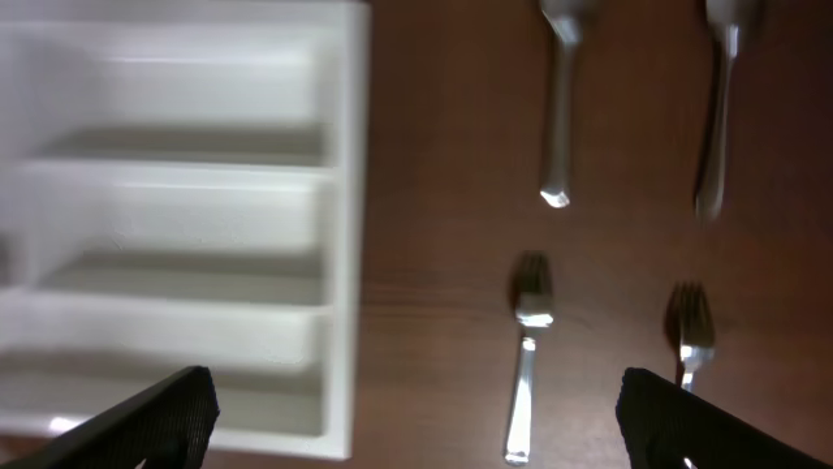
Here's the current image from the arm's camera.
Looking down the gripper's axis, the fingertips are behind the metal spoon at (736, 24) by 27.6 centimeters.
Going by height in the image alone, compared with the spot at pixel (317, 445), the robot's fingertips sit higher.
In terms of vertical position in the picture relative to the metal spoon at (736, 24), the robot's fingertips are further down.
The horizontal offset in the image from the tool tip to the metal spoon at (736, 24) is 23.7 centimeters right.
